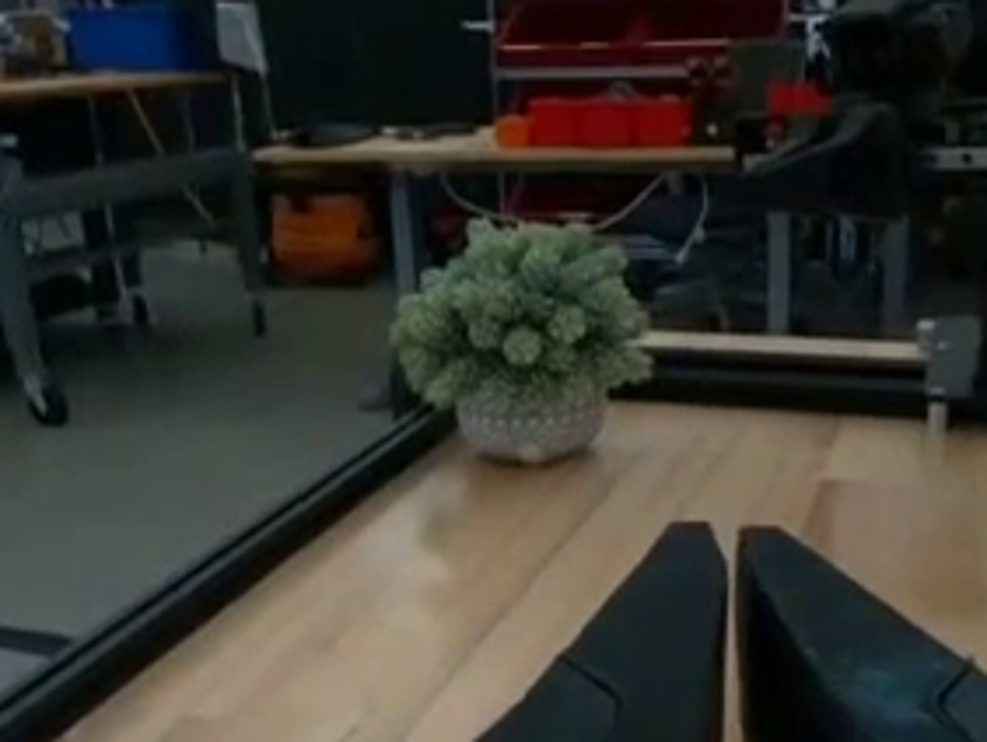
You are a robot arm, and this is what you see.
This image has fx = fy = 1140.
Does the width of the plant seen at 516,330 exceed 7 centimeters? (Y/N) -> Y
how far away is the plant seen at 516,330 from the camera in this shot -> Estimated at 64 centimeters.
